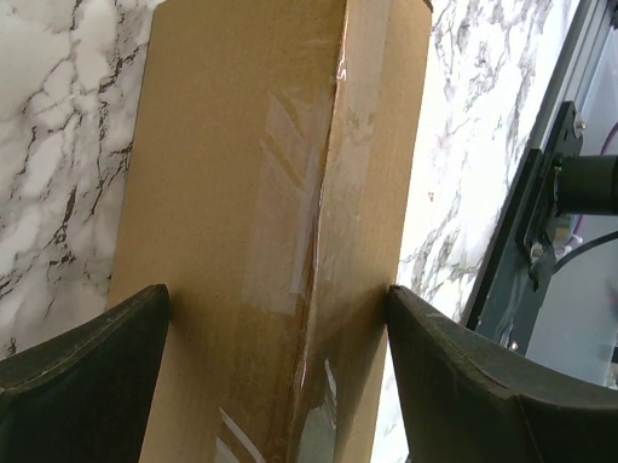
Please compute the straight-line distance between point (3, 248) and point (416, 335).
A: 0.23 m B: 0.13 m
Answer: B
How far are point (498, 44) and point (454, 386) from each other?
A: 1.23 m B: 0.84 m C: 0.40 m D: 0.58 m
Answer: C
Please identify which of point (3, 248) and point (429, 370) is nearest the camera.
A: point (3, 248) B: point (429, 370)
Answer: B
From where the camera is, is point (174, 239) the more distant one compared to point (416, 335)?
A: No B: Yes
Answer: B
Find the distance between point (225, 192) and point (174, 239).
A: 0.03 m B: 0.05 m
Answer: A
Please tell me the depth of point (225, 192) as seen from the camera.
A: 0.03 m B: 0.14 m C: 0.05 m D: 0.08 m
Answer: B
